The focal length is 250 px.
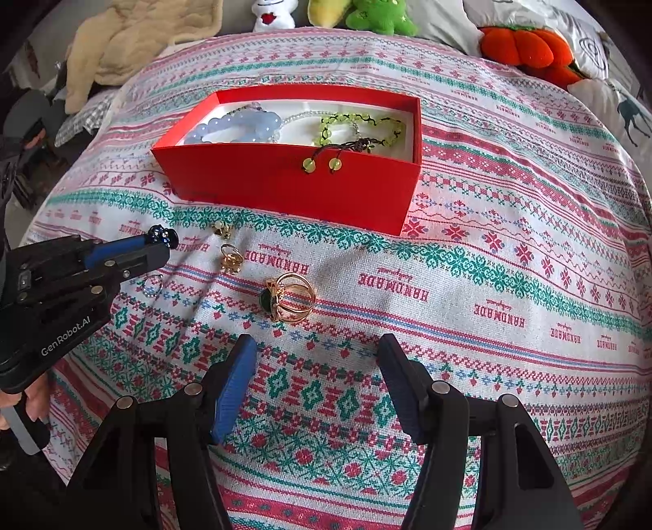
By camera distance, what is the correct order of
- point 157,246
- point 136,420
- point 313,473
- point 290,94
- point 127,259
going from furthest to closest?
point 290,94
point 157,246
point 127,259
point 313,473
point 136,420

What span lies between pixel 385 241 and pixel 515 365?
0.373 feet

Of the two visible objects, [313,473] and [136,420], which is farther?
[313,473]

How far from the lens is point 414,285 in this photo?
0.132 meters

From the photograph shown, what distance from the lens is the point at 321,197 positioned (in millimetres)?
140

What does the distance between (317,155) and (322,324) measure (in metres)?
0.087

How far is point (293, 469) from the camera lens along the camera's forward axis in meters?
0.084

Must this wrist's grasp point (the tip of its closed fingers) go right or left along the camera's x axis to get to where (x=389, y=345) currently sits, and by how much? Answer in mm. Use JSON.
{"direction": "right", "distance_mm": 30}

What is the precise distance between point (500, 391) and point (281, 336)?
0.131m

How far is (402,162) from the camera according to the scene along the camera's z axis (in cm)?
10.2

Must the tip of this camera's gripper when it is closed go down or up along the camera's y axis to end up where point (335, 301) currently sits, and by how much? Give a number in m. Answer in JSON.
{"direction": "up", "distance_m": 0.022}

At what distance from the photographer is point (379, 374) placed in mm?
116

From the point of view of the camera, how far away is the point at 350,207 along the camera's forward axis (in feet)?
0.461

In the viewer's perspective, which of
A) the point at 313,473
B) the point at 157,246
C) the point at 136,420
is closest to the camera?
the point at 136,420

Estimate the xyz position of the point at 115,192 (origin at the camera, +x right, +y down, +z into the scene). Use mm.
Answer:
(-198, -81, 174)

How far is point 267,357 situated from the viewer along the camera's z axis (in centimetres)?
12.2

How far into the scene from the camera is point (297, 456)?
0.290 ft

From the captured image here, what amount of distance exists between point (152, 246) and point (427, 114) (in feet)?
0.882

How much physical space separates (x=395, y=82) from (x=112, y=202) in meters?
0.351

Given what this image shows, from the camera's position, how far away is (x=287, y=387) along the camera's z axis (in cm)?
11.4

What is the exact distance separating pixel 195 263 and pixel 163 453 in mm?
120

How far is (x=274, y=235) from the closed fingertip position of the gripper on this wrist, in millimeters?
69

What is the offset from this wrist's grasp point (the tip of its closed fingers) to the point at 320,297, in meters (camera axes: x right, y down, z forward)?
(0.000, -0.024, 0.008)

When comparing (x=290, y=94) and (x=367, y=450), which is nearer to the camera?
(x=367, y=450)

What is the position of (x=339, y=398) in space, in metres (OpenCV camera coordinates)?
(0.010, 0.059, 0.109)

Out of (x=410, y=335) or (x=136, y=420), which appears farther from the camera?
(x=410, y=335)

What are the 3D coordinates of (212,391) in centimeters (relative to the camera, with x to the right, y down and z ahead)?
(-3.6, 4.0, 7.4)
